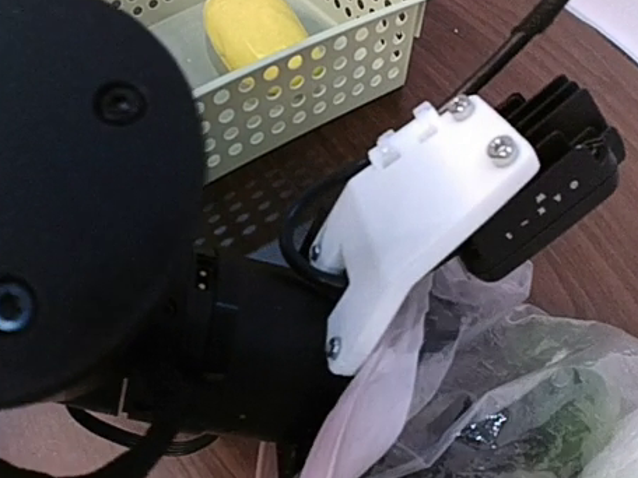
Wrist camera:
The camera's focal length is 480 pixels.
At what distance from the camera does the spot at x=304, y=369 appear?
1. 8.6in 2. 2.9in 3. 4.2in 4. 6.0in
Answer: 3.
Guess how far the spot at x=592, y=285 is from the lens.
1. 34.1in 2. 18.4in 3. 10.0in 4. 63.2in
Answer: 3.
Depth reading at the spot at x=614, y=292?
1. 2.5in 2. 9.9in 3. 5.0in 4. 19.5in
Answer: 2.
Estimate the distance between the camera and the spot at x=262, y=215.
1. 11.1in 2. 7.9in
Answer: 1.
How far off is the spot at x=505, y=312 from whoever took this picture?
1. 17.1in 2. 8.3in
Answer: 2.
